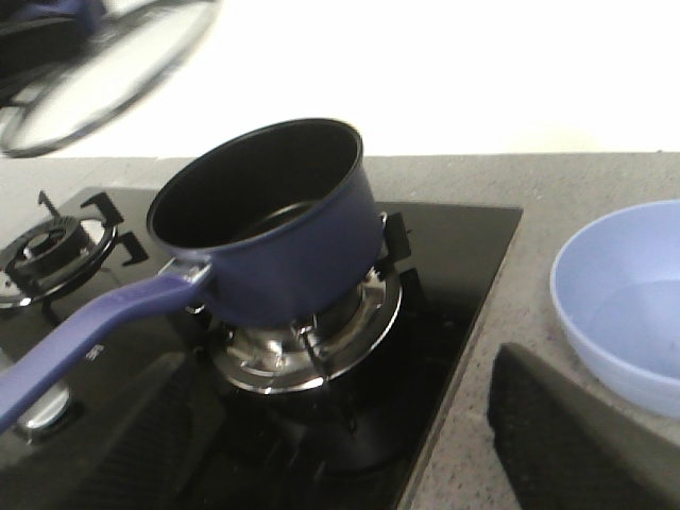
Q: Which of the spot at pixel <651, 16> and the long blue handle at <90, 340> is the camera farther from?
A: spot at pixel <651, 16>
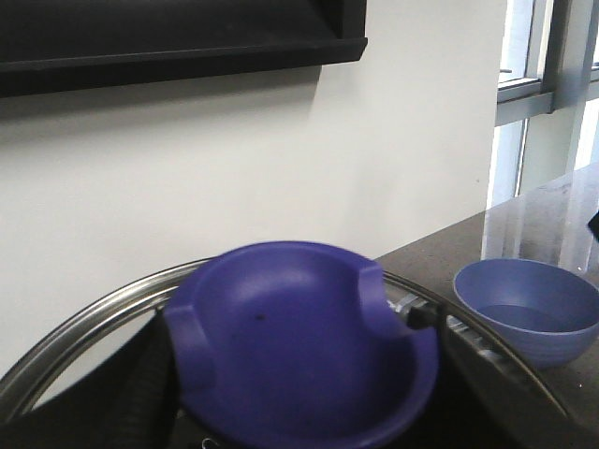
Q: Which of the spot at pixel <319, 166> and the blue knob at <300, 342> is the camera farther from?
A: spot at pixel <319, 166>
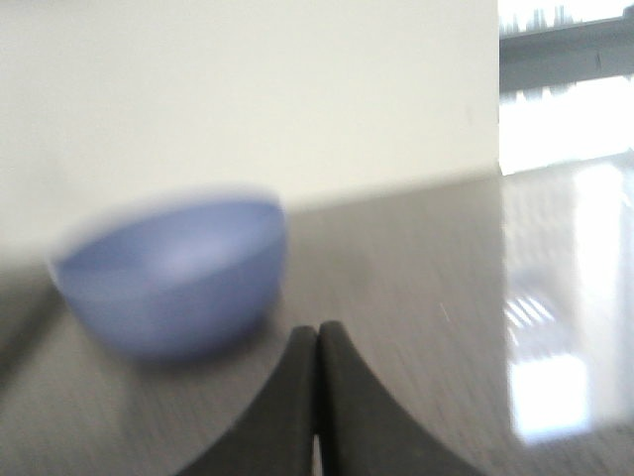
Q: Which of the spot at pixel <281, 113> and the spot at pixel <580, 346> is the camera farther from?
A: spot at pixel <281, 113>
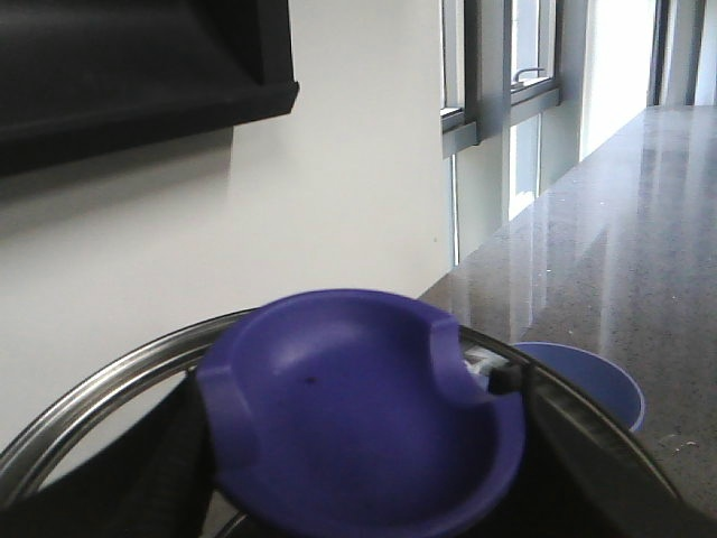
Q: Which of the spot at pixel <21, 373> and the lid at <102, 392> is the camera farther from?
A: spot at pixel <21, 373>
